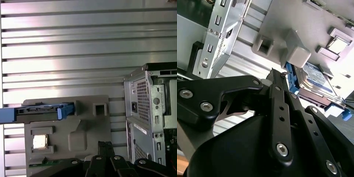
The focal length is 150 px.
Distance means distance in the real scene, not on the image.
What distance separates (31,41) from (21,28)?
4.7cm

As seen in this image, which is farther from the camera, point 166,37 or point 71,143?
point 166,37

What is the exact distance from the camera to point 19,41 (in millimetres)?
395

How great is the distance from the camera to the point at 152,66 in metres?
0.210

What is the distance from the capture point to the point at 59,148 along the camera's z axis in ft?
1.206

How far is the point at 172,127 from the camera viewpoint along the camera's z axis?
0.216m

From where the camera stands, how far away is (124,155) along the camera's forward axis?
367 millimetres

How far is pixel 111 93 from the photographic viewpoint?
378mm

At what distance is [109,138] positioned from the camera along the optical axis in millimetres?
367

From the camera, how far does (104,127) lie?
36.9 centimetres

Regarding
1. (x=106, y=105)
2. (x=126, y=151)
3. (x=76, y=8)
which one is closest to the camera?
(x=106, y=105)

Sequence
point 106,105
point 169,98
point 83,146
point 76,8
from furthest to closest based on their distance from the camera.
1. point 76,8
2. point 106,105
3. point 83,146
4. point 169,98

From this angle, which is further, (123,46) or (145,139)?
(123,46)

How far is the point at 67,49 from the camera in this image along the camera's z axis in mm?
389

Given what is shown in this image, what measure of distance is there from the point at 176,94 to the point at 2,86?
0.401 meters

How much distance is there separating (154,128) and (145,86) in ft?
0.283

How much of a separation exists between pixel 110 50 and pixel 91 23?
0.296 feet

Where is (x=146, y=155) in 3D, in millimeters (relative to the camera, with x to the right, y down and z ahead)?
(95, 110, 231)

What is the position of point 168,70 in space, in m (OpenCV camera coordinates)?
(0.119, -0.026, 0.211)

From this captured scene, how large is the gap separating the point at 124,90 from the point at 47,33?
253 mm

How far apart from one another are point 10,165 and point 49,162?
0.353 feet

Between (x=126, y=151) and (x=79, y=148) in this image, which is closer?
(x=79, y=148)

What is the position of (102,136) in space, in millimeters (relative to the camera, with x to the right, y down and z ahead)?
(37, 122, 368)
